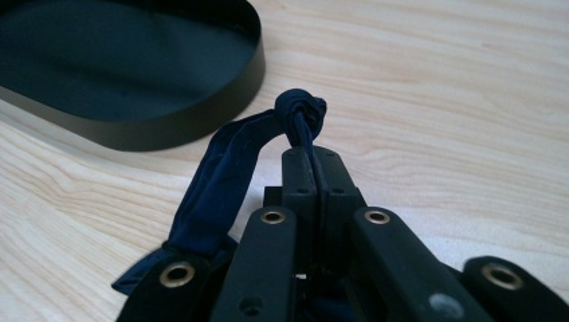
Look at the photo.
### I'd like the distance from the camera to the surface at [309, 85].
8.4 in

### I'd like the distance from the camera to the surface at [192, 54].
9.4 in

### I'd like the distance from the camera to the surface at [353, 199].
3.1 in

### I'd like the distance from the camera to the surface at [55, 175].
7.1 in

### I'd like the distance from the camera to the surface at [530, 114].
7.4 in

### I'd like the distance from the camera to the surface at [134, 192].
6.7 in

